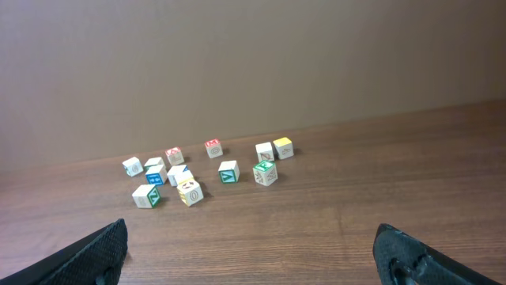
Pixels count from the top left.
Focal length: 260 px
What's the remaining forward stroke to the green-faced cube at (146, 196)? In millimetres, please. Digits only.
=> 283
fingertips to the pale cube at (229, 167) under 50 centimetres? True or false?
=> true
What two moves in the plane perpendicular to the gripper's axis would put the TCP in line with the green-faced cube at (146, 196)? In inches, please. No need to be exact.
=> 7 to the left, 8 down
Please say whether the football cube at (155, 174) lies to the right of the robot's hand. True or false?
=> false
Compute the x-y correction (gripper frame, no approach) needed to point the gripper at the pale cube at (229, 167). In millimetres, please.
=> 40 to the left, 163 down
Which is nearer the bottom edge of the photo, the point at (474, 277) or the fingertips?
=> the point at (474, 277)
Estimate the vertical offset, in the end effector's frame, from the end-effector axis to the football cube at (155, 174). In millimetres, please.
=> 195 down
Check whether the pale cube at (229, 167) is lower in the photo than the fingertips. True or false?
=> false
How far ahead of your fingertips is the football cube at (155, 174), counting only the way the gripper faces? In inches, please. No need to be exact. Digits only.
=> 14
